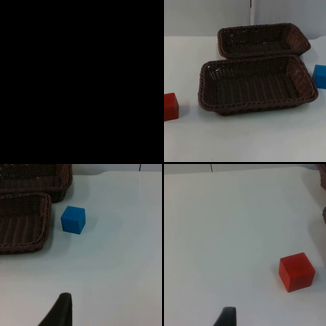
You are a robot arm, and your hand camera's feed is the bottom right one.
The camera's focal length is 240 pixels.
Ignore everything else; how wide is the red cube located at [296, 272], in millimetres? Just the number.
68

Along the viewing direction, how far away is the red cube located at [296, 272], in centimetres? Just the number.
43.4

